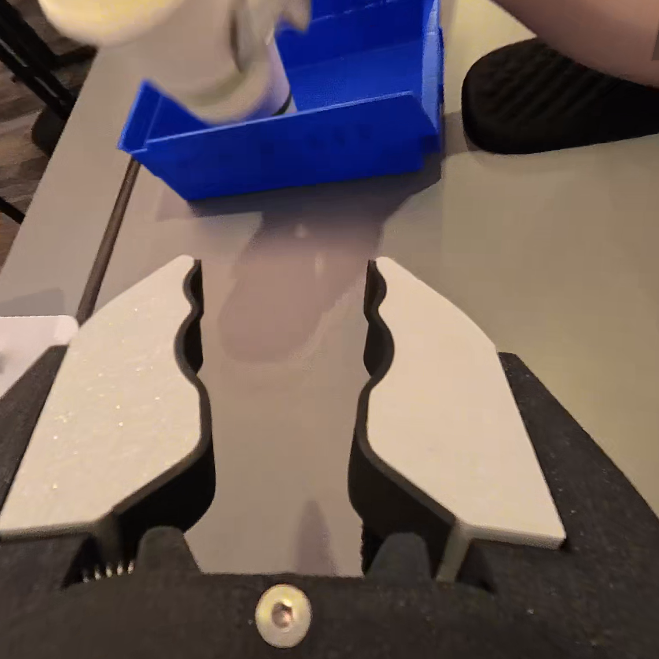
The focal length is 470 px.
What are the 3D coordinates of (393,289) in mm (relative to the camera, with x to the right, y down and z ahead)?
(15, -11, 113)

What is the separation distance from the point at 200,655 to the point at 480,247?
0.38m

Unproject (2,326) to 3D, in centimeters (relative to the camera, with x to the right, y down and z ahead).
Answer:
(-38.2, -0.7, 51.2)

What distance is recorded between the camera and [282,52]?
1.711ft

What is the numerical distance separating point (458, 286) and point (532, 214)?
0.09 metres

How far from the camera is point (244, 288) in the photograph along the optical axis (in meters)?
0.44

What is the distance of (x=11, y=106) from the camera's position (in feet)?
7.35

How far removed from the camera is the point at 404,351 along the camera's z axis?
9.5cm

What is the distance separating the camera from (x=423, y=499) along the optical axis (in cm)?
7.0

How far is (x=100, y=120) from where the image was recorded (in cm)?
63.0

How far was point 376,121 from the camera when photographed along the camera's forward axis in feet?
1.20

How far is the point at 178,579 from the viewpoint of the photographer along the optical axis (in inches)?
2.12

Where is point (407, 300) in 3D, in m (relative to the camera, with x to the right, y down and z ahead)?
(0.018, -0.008, 0.110)

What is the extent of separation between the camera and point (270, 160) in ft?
1.40
